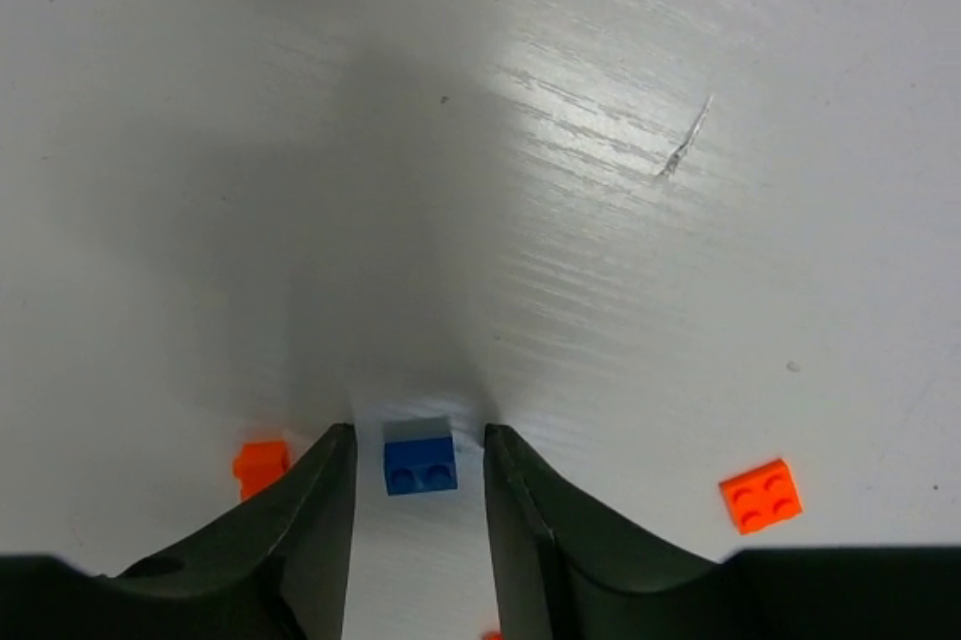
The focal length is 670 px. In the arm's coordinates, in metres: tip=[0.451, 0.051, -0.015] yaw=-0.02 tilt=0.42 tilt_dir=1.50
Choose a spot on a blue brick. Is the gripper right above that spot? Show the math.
Blue brick: at (421, 468)
Going straight down, the gripper lands at: (418, 438)
Error right in the picture ≈ 0.001 m
Error up in the picture ≈ -0.004 m
Picture right, in the arm's axes = (cos(yaw), sin(yaw)) = (cos(-0.02), sin(-0.02)) = (1.000, -0.020)
Picture up, in the arm's axes = (-sin(yaw), cos(yaw)) = (0.020, 1.000)
Move = error right × picture right + error up × picture up = 0.001 × (1.000, -0.020) + (-0.004) × (0.020, 1.000) = (0.001, -0.004) m
Target = tip + move = (0.451, 0.051) + (0.001, -0.004) = (0.452, 0.047) m
Length of the move = √(0.001² + (-0.004)²) = 0.004 m
Lined up (within 0.02 m)? 0.004 < 0.02, so yes
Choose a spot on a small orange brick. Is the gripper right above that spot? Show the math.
Small orange brick: at (763, 495)
Going straight down, the gripper lands at: (418, 438)
Error right in the picture ≈ 0.083 m
Error up in the picture ≈ -0.018 m
Picture right, in the arm's axes = (cos(yaw), sin(yaw)) = (cos(-0.02), sin(-0.02)) = (1.000, -0.020)
Picture up, in the arm's axes = (-sin(yaw), cos(yaw)) = (0.020, 1.000)
Move = error right × picture right + error up × picture up = 0.083 × (1.000, -0.020) + (-0.018) × (0.020, 1.000) = (0.083, -0.020) m
Target = tip + move = (0.451, 0.051) + (0.083, -0.020) = (0.534, 0.031) m
Length of the move = √(0.083² + (-0.020)²) = 0.085 m
Lined up (within 0.02 m)? 0.085 ≥ 0.02, so no
